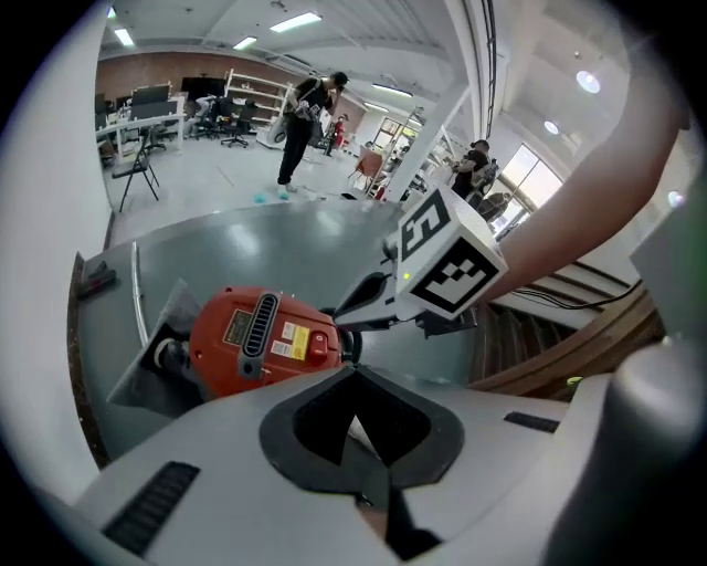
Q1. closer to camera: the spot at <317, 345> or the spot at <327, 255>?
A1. The spot at <317, 345>.

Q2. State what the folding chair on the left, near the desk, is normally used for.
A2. Sitting on

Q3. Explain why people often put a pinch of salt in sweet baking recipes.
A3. A little salt balances the sweetness and brings out the other flavours.

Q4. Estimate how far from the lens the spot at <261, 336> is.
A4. 0.217 m.

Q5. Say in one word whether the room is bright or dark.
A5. Bright

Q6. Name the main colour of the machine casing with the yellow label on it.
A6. Orange-red

